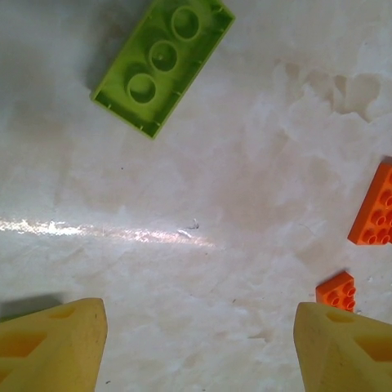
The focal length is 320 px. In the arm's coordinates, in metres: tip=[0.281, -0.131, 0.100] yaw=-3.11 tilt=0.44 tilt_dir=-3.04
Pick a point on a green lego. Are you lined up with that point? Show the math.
Green lego: at (161, 64)
Where the gripper would land: (129, 200)
Error right in the picture ≈ 0.017 m
Error up in the picture ≈ 0.065 m
Picture right, in the arm's axes = (cos(yaw), sin(yaw)) = (cos(-3.11), sin(-3.11)) = (-1.000, -0.032)
Picture up, in the arm's axes = (-sin(yaw), cos(yaw)) = (0.032, -1.000)
Move = error right · picture right + error up · picture up = 0.017 · (-1.000, -0.032) + 0.065 · (0.032, -1.000) = (-0.015, -0.066) m
New position = tip + move = (0.281, -0.131) + (-0.015, -0.066) = (0.266, -0.197) m
Length of the move = √((-0.015)² + (-0.066)²) = 0.068 m
Lined up (within 0.02 m)? 0.068 ≥ 0.02, so no
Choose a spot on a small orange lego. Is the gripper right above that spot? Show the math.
Small orange lego: at (336, 291)
Where the gripper would land: (129, 200)
Error right in the picture ≈ 0.158 m
Error up in the picture ≈ -0.106 m
Picture right, in the arm's axes = (cos(yaw), sin(yaw)) = (cos(-3.11), sin(-3.11)) = (-1.000, -0.032)
Picture up, in the arm's axes = (-sin(yaw), cos(yaw)) = (0.032, -1.000)
Move = error right · picture right + error up · picture up = 0.158 · (-1.000, -0.032) + (-0.106) · (0.032, -1.000) = (-0.161, 0.101) m
New position = tip + move = (0.281, -0.131) + (-0.161, 0.101) = (0.120, -0.030) m
Length of the move = √((-0.161)² + 0.101²) = 0.190 m
Lined up (within 0.02 m)? 0.190 ≥ 0.02, so no
